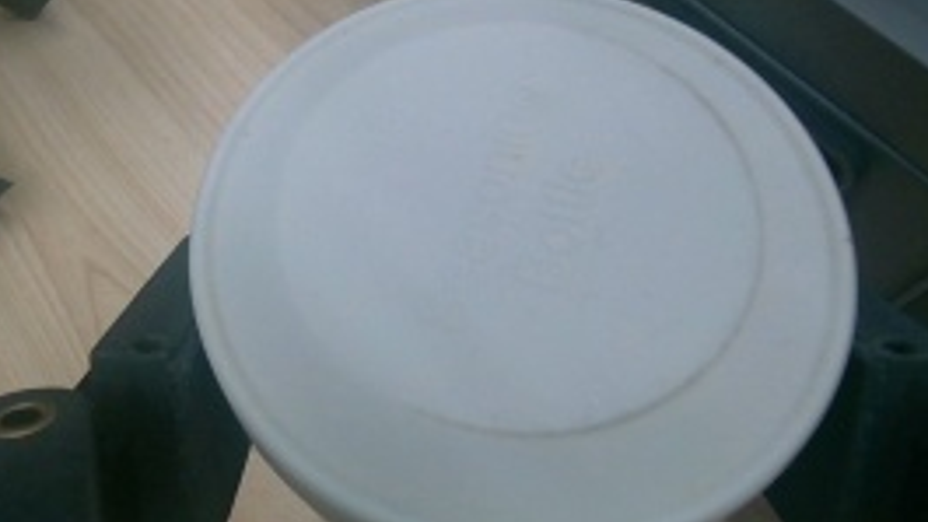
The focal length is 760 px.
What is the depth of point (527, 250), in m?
0.07
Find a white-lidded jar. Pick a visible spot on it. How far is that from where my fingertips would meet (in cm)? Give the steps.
Where the fingertips would meet: pixel (474, 274), depth ≈ 11.2 cm
White-lidded jar: pixel (523, 261), depth ≈ 7.2 cm
Ahead = object depth - fingertip depth = 7.2 - 11.2 = -4.0 cm
Right of the fingertips ≈ 0.1 cm
Down from the fingertips ≈ -0.4 cm
Total distance = √(ahead² + right² + down²) = √((-4.0)² + 0.1² + (-0.4)²) = 4.0 cm
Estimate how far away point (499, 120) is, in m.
0.08
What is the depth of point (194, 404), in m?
0.07
